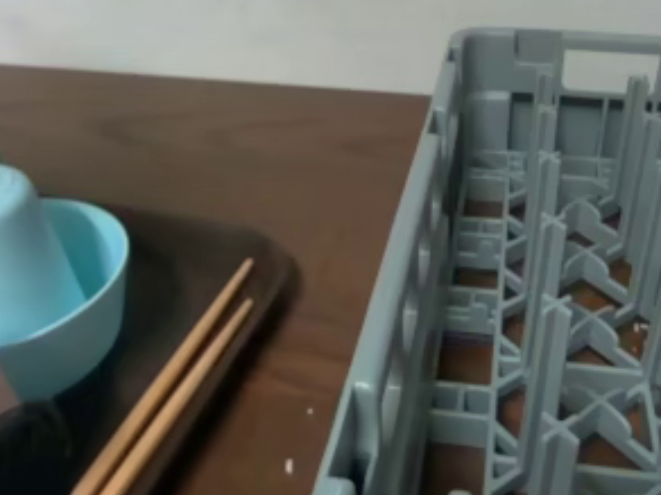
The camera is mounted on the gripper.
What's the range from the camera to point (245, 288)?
39.7 cm
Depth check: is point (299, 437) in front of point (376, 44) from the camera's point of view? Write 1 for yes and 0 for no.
1
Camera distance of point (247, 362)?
35.7 cm
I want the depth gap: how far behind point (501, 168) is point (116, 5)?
18.5 cm
